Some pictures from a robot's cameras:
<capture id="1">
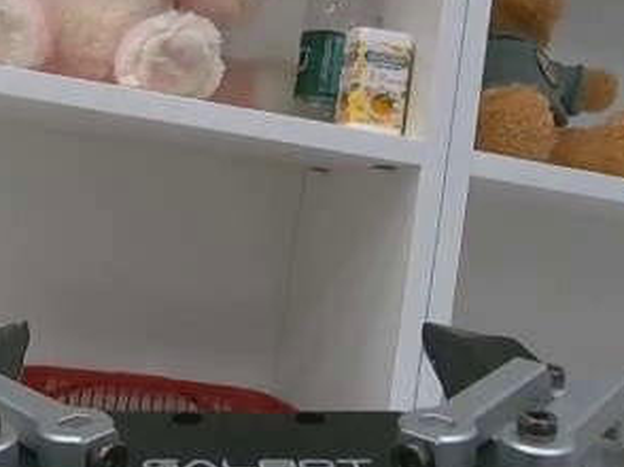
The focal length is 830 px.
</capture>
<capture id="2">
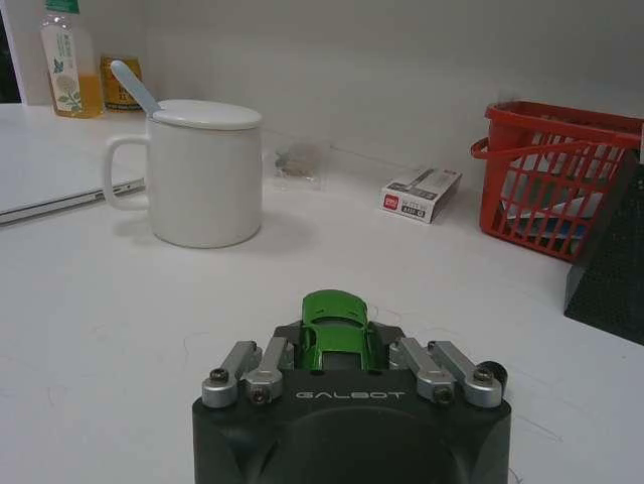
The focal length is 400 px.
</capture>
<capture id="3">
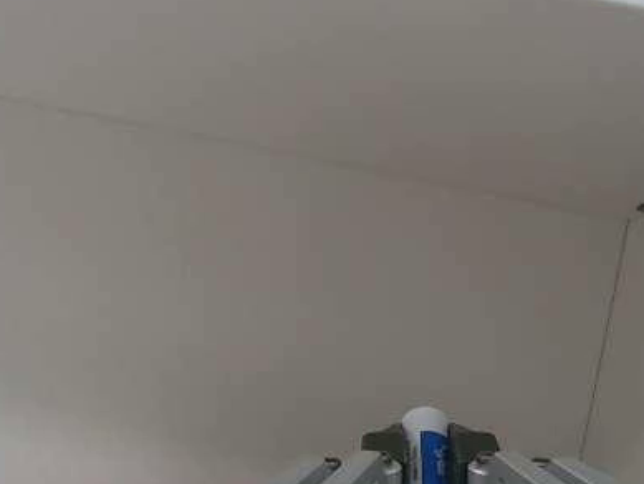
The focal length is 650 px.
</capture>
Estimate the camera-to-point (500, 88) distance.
Estimated at 20 cm.

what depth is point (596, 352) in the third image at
Looks like 36 cm.

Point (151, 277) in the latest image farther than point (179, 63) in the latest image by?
I'd say 14 cm.

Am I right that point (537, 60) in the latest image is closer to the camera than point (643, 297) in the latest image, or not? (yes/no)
yes

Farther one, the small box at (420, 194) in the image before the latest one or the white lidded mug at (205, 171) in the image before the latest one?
I think the small box.

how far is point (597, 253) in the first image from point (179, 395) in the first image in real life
They're about 47 cm apart.

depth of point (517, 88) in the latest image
I'd estimate 20 cm.

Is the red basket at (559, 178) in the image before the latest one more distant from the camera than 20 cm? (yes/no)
yes

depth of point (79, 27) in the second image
Roughly 58 cm.

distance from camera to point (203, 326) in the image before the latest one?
Maybe 23 cm.

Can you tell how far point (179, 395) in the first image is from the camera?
77 cm.

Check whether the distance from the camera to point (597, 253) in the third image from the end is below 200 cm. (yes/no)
yes

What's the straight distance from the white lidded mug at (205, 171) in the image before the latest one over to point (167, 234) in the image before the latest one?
approx 6 cm

